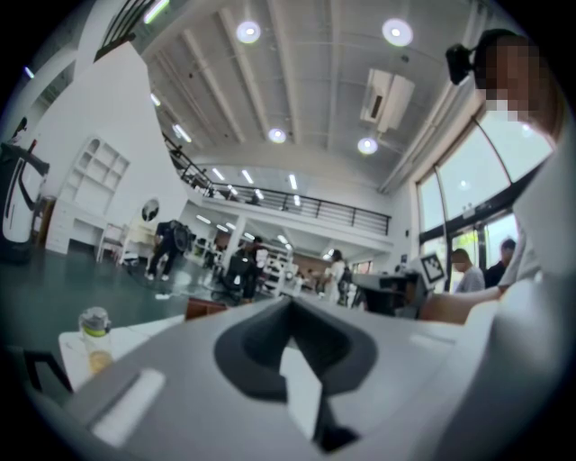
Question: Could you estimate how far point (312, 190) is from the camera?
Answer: 4.74m

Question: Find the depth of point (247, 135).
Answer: 5.45m

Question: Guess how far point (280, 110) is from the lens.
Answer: 4.04m

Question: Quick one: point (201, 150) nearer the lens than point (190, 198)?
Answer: no

